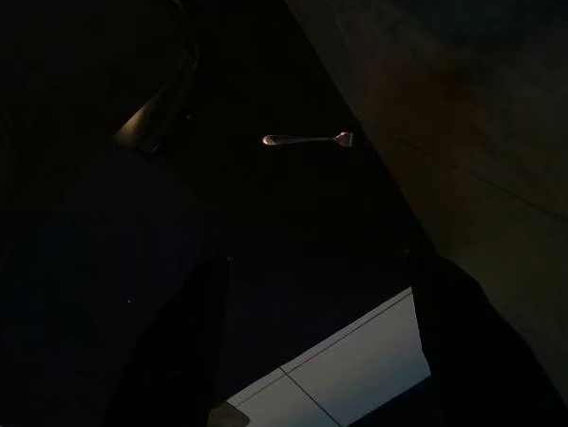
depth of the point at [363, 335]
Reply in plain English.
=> The point at [363, 335] sits 31.2 inches from the camera.
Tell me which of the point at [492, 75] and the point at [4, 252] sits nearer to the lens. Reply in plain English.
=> Of the point at [492, 75] and the point at [4, 252], the camera is closer to the point at [492, 75].
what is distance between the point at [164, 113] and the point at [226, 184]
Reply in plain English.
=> Straight-line distance, the point at [164, 113] to the point at [226, 184]: 5.7 inches.
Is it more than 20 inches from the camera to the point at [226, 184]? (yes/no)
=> Yes
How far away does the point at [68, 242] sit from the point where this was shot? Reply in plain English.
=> The point at [68, 242] appears at a camera distance of 25.0 inches.
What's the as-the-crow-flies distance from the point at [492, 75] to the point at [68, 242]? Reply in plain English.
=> Measured point to point, the point at [492, 75] and the point at [68, 242] are 25.6 inches apart.
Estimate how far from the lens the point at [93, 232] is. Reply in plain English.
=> The distance from the camera to the point at [93, 232] is 25.0 inches.
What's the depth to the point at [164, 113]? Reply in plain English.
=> The picture puts the point at [164, 113] at a depth of 22.9 inches.
